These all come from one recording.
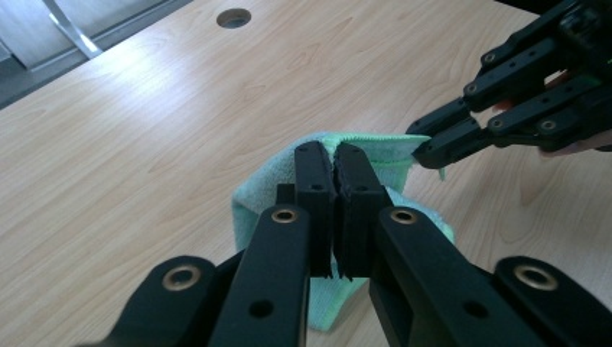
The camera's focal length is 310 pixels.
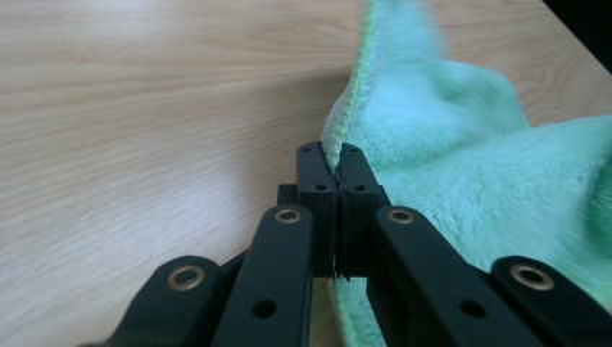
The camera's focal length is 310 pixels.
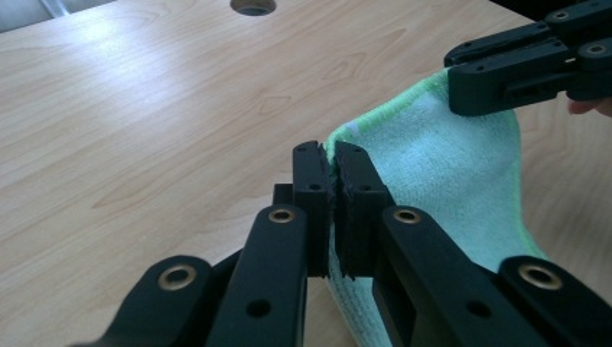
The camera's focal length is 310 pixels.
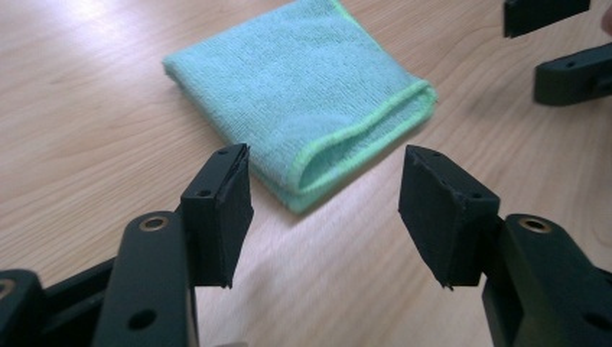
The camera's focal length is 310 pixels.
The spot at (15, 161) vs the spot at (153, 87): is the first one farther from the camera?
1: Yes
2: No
2
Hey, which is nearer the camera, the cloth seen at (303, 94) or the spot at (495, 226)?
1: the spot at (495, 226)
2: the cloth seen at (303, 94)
1
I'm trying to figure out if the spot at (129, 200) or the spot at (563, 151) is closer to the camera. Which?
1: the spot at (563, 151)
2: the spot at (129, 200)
2
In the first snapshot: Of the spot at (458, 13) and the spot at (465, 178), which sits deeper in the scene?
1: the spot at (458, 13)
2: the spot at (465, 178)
1
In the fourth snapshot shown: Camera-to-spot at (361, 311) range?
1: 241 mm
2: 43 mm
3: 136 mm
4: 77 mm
3
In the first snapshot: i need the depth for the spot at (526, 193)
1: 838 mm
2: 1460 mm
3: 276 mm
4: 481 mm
3
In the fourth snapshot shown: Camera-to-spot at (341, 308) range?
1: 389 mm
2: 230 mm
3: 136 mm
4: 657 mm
3
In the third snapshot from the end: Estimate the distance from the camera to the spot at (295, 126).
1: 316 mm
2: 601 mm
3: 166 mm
3
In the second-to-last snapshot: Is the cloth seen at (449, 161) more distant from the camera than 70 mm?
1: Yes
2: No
1
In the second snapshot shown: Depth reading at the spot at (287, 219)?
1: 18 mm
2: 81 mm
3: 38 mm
2
